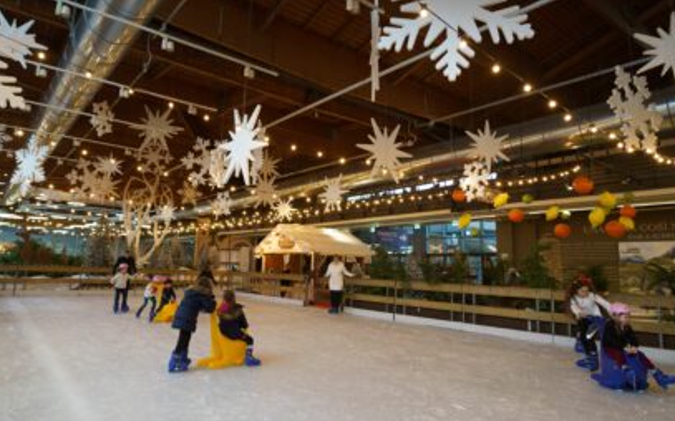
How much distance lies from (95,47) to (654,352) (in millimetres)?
8517

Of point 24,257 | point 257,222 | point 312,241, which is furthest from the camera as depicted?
point 257,222

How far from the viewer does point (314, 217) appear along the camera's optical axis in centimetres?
1986

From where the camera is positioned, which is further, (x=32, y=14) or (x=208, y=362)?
(x=32, y=14)

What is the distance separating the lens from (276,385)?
431cm

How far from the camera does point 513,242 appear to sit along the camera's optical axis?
602 inches

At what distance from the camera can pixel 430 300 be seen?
9.23m

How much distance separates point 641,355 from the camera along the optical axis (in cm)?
460

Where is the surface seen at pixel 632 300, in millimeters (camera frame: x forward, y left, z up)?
(6701, -4362, -1329)

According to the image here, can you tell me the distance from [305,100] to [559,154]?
7.03 metres

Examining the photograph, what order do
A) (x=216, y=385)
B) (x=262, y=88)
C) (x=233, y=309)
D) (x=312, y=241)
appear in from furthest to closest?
1. (x=312, y=241)
2. (x=262, y=88)
3. (x=233, y=309)
4. (x=216, y=385)

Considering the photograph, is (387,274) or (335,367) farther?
(387,274)

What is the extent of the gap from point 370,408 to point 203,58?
637 cm

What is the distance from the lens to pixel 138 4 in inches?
158

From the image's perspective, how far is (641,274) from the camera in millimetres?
12315

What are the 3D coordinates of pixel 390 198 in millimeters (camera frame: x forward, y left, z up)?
(14292, -1708, 426)

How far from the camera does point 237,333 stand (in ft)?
16.5

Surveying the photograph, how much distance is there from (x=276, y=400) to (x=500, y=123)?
358 inches

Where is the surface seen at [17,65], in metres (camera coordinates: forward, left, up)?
(8.07, 6.26, 2.84)

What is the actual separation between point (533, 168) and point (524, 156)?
2.92 metres

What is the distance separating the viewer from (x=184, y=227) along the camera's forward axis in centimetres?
2613

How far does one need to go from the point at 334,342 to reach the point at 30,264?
12831 millimetres
